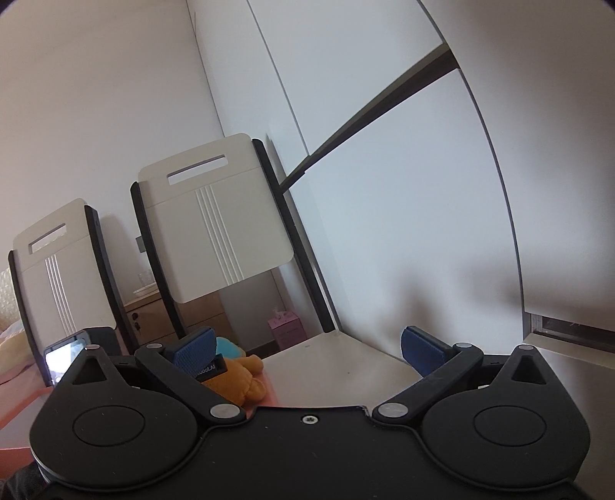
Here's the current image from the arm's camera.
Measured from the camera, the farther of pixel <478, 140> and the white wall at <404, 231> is the white wall at <404, 231>.
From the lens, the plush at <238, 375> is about 13.6 in away.
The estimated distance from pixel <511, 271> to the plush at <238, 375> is 13.0 in.
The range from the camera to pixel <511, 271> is 7.2 in.
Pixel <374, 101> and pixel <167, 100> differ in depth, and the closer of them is pixel <374, 101>.
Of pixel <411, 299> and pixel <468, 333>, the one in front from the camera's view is pixel <468, 333>.
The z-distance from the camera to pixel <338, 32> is 10.1 in.
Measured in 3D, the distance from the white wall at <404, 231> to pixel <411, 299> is 3.4 in.
